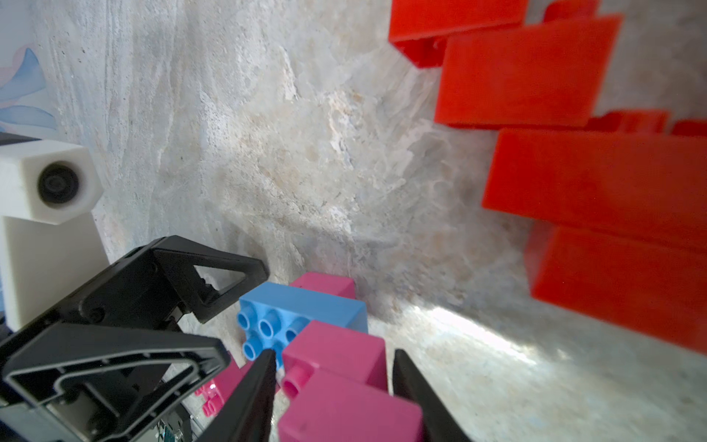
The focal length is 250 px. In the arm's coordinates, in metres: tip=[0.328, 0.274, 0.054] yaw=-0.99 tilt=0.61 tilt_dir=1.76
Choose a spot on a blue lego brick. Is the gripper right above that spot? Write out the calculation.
Blue lego brick: pixel (278, 309)
Where the gripper would land: (382, 310)
Offset right in the picture ≈ -0.035 m
Offset up in the picture ≈ 0.009 m
Picture right, in the arm's axes = (cos(yaw), sin(yaw)) = (cos(-0.99), sin(-0.99)) = (0.549, -0.836)
Picture up, in the arm's axes = (-sin(yaw), cos(yaw)) = (0.836, 0.549)
Move = offset right × picture right + offset up × picture up = -0.035 × (0.549, -0.836) + 0.009 × (0.836, 0.549) = (-0.012, 0.034) m
New position = tip + move = (0.328, 0.274) + (-0.012, 0.034) = (0.316, 0.308) m
Length of the move = √((-0.012)² + 0.034²) = 0.036 m
Lined up (within 0.02 m)? 0.036 ≥ 0.02, so no
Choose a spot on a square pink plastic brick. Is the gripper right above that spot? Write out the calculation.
Square pink plastic brick: pixel (322, 283)
Where the gripper would land: (382, 310)
Offset right in the picture ≈ -0.032 m
Offset up in the picture ≈ 0.009 m
Picture right, in the arm's axes = (cos(yaw), sin(yaw)) = (cos(-0.99), sin(-0.99)) = (0.549, -0.836)
Picture up, in the arm's axes = (-sin(yaw), cos(yaw)) = (0.836, 0.549)
Move = offset right × picture right + offset up × picture up = -0.032 × (0.549, -0.836) + 0.009 × (0.836, 0.549) = (-0.010, 0.032) m
New position = tip + move = (0.328, 0.274) + (-0.010, 0.032) = (0.318, 0.306) m
Length of the move = √((-0.010)² + 0.032²) = 0.034 m
Lined up (within 0.02 m)? 0.034 ≥ 0.02, so no
